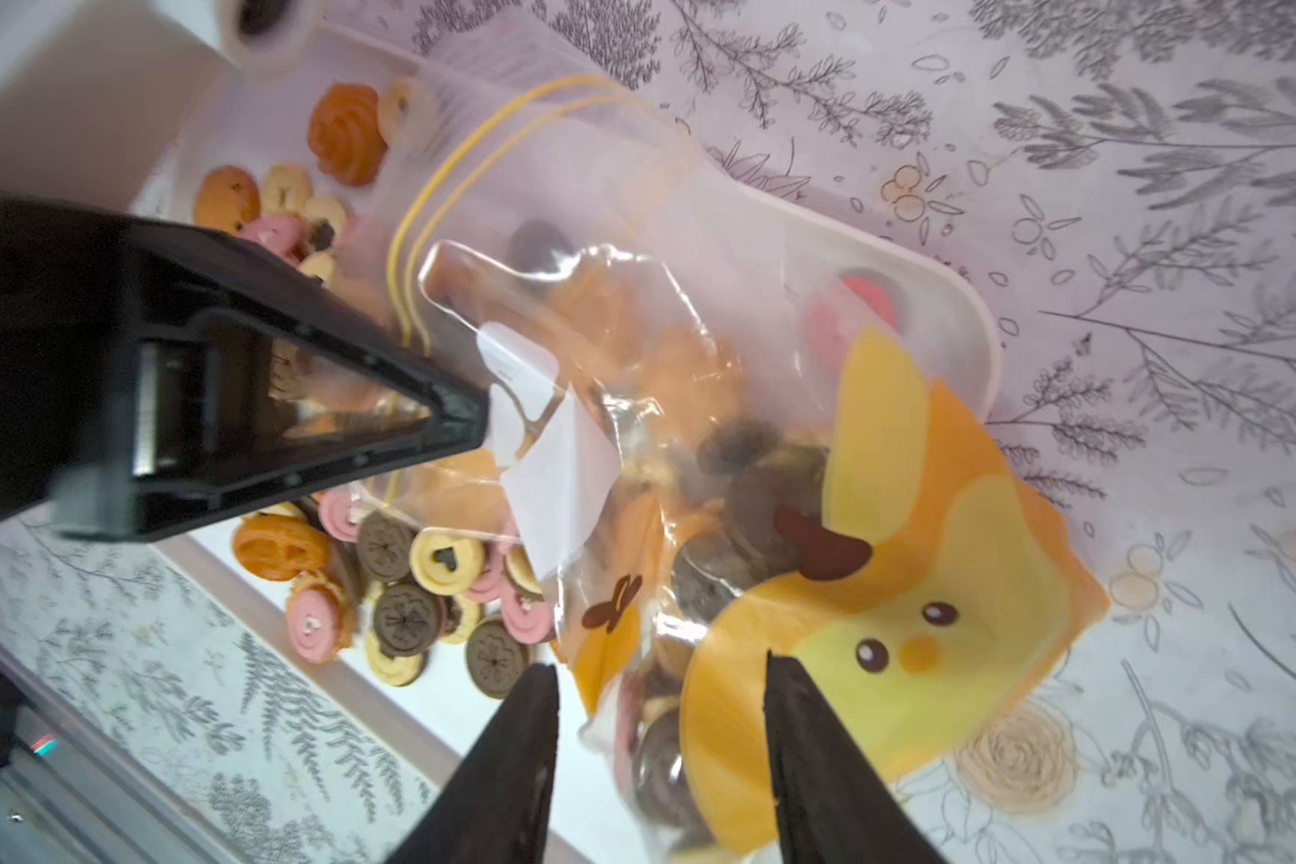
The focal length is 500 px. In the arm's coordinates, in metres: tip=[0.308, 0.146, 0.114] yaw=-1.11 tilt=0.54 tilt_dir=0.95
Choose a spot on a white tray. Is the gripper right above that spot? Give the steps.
White tray: at (269, 115)
Where the gripper would land: (705, 606)
Gap right in the image: about -0.234 m
Gap up in the image: about 0.190 m
Image right, in the arm's axes = (cos(yaw), sin(yaw)) = (cos(-1.11), sin(-1.11)) = (0.445, -0.896)
Image up, in the arm's axes = (-sin(yaw), cos(yaw)) = (0.896, 0.445)
Move = gap right * image right + gap up * image up = -0.234 * (0.445, -0.896) + 0.190 * (0.896, 0.445) = (0.066, 0.294) m
Target = tip + move = (0.308, 0.146) + (0.066, 0.294) = (0.374, 0.440) m
Distance to move = sqrt(0.066^2 + 0.294^2) = 0.301 m
Lined up (within 0.02 m)? 0.301 >= 0.02, so no
